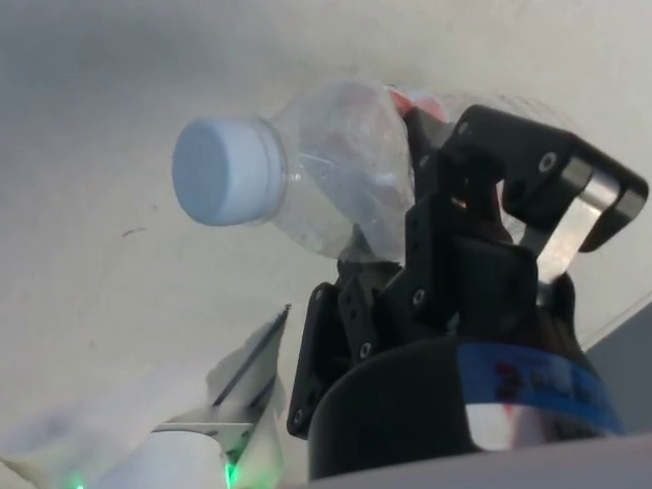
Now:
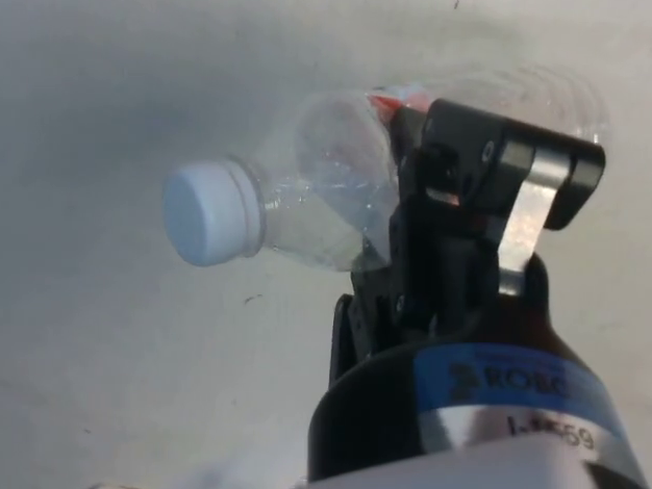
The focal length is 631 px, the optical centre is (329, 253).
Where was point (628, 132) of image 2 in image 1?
[532, 92]
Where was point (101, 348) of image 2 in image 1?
out of view
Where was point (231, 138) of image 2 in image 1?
[140, 43]
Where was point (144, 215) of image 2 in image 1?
[14, 124]
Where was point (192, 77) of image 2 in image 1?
out of view
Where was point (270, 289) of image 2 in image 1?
[156, 222]
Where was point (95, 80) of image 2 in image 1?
out of view
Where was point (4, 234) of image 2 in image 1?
out of view
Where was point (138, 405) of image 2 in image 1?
out of view
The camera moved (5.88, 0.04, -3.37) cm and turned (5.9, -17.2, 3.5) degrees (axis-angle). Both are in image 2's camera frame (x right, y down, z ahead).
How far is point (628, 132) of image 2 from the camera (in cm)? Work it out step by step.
Same point in image 1: (532, 92)
Lens distortion: small
With the camera's turn undone = (532, 92) rotated by (-5.9, 17.2, -3.5) degrees = (752, 121)
Parallax in x = 752 - 628 = 124 px
Pixels from centre = 752 - 329 = 423 px
Depth = (focal length * move right - pixels from centre * move ahead) / parallax = (631 * 5.88 - 423 * (-3.37)) / 124 = (3710.28 - (-1425.51)) / 124 = 5135.79 / 124 = 41.4 cm
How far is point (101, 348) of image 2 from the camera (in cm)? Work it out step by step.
Same point in image 1: out of view, so can't triangulate
Estimated depth ≈ 48.7 cm
